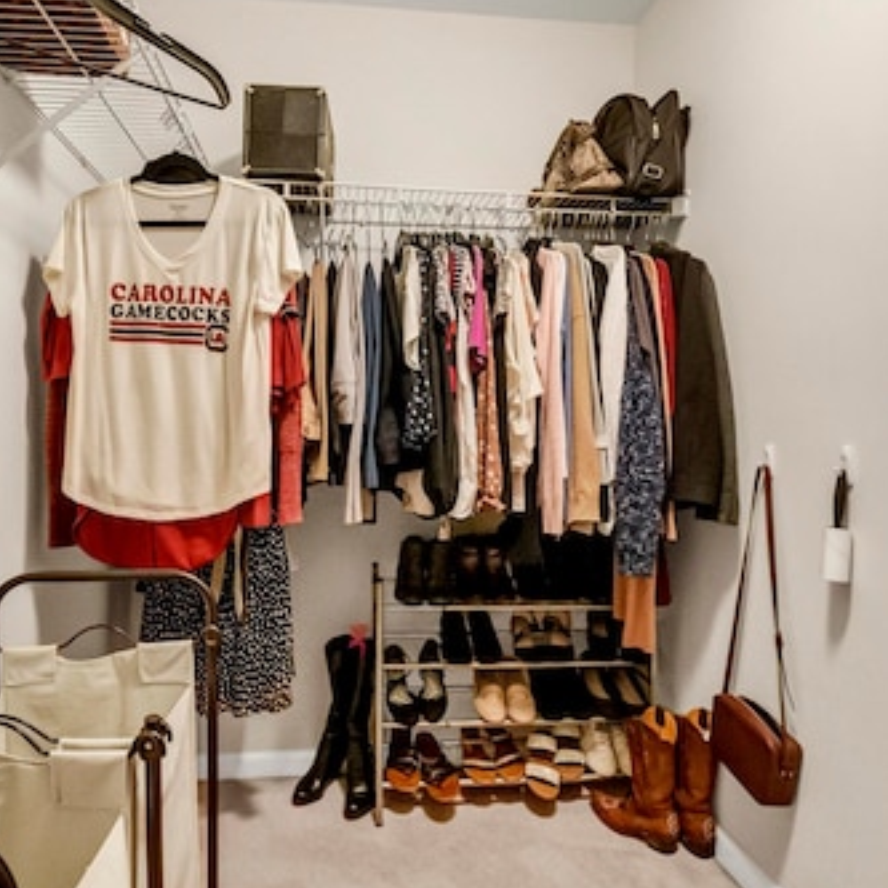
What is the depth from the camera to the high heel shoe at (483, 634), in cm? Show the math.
Edges: (481, 610), (489, 664)
Real size across the line of sight ≈ 18.1 cm
Size in pixels = √((489 - 481)² + (664 - 610)²) = 55 px
Focal length ≈ 700 px
Depth = focal length × real size / size in pixels = 700 × 18.1 / 55 = 230.4 cm
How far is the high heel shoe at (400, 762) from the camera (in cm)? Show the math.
Edges: (402, 728), (402, 796)
Real size across the line of sight ≈ 21.1 cm
Size in pixels = 796 - 728 = 68 px
Depth = focal length × real size / size in pixels = 700 × 21.1 / 68 = 217.2 cm
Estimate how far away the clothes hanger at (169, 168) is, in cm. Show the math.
Edges: (131, 177), (218, 177)
Real size across the line of sight ≈ 21.3 cm
Size in pixels = 218 - 131 = 87 px
Depth = focal length × real size / size in pixels = 700 × 21.3 / 87 = 171.4 cm
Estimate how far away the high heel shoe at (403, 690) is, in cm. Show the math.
Edges: (390, 645), (408, 726)
Real size across the line of sight ≈ 25.9 cm
Size in pixels = √((408 - 390)² + (726 - 645)²) = 83 px
Depth = focal length × real size / size in pixels = 700 × 25.9 / 83 = 218.4 cm
